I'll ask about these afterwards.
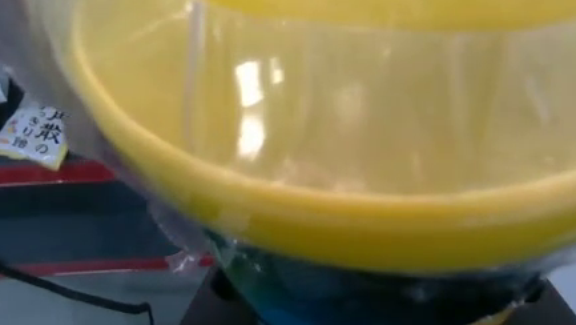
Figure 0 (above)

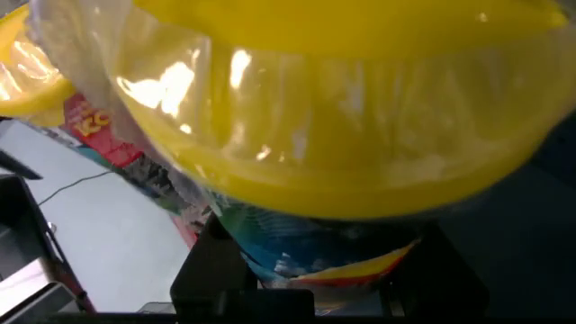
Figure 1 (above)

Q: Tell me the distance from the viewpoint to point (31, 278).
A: 43.5 centimetres.
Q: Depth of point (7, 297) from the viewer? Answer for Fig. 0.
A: 114.9 centimetres.
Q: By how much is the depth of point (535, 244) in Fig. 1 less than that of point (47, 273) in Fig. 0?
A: 90.8 centimetres.
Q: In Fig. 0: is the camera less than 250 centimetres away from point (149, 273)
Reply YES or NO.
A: YES.
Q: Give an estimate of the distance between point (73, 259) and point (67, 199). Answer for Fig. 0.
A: 16.1 centimetres.
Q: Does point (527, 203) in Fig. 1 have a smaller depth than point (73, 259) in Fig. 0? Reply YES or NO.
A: YES.
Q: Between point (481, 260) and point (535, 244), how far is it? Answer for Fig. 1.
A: 4.8 centimetres.
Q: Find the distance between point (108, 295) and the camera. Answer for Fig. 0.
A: 115.6 centimetres.
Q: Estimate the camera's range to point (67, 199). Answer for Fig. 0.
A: 117.2 centimetres.
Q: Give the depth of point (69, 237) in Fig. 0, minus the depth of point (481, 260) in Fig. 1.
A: 88.5 centimetres.
